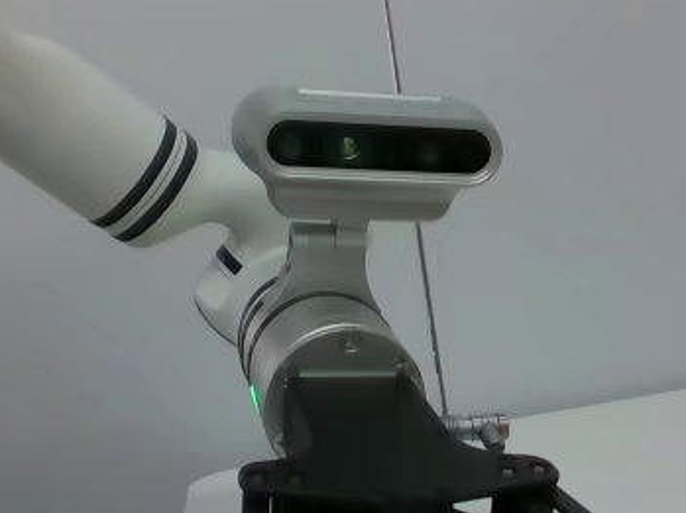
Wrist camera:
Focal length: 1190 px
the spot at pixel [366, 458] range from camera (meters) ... 0.382
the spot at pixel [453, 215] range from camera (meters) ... 0.852
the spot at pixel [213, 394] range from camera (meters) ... 0.850
